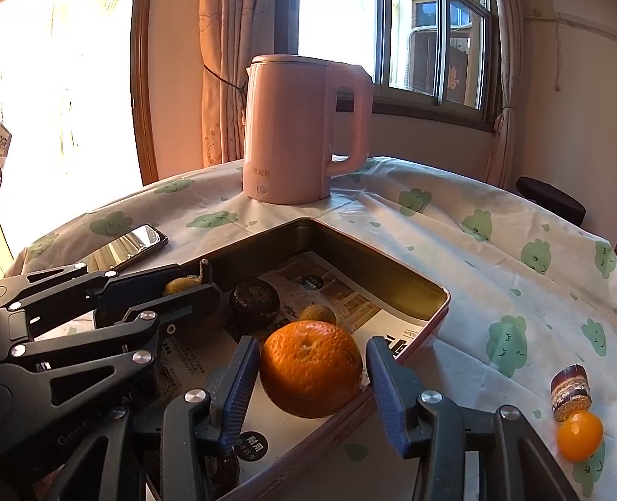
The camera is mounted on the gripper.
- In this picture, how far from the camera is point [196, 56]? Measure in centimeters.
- 74.2cm
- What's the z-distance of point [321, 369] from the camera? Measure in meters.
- 0.099m
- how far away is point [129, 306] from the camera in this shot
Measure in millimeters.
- 129mm
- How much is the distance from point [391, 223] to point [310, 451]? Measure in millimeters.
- 291mm
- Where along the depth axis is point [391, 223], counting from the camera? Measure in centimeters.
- 33.9cm
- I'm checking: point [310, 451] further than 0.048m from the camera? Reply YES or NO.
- YES
